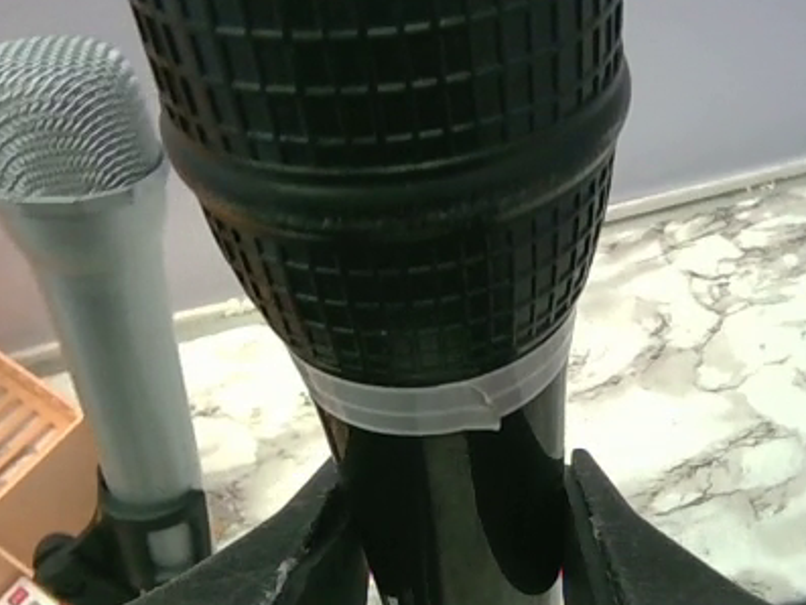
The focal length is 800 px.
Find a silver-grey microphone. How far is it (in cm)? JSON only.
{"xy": [72, 167], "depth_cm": 20.1}
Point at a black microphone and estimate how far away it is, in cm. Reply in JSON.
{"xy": [388, 65], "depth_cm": 6.4}
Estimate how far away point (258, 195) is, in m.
0.073
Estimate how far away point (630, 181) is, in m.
0.590
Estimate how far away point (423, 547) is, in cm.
11.3
